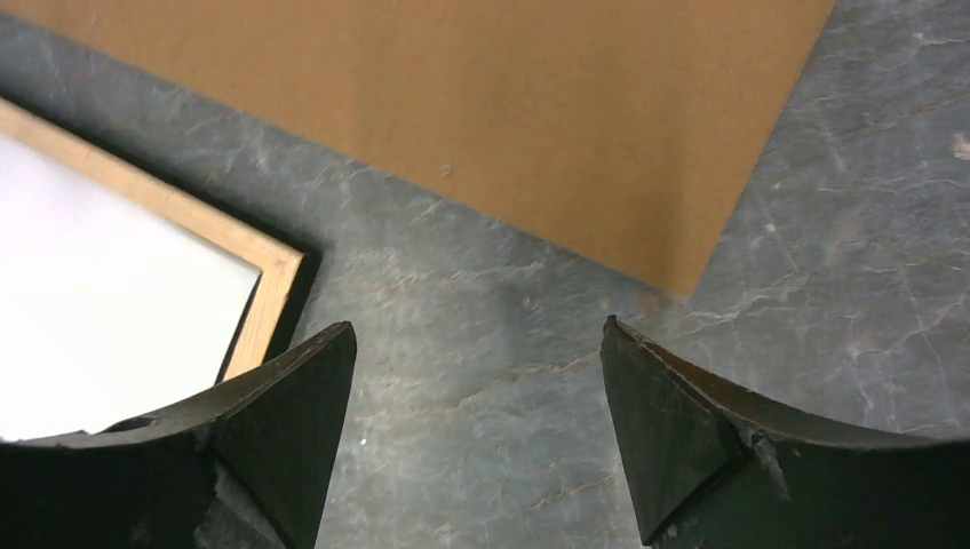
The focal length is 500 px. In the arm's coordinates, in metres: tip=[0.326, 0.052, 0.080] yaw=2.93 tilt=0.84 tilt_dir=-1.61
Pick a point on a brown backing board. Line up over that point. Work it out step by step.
Brown backing board: pixel (577, 113)
Spot straight below the gripper: (509, 303)
Gap right in the picture ≈ 0.029 m
Gap up in the picture ≈ 0.080 m
Picture right, in the arm's axes = (cos(yaw), sin(yaw)) = (cos(2.93), sin(2.93)) = (-0.978, 0.210)
Picture up, in the arm's axes = (-sin(yaw), cos(yaw)) = (-0.210, -0.978)
Move = gap right × picture right + gap up × picture up = 0.029 × (-0.978, 0.210) + 0.080 × (-0.210, -0.978) = (-0.045, -0.072) m
New position = tip + move = (0.326, 0.052) + (-0.045, -0.072) = (0.281, -0.020) m
Distance to move = √((-0.045)² + (-0.072)²) = 0.085 m
Lined up to begin with (within 0.02 m)? 0.085 ≥ 0.02, so no
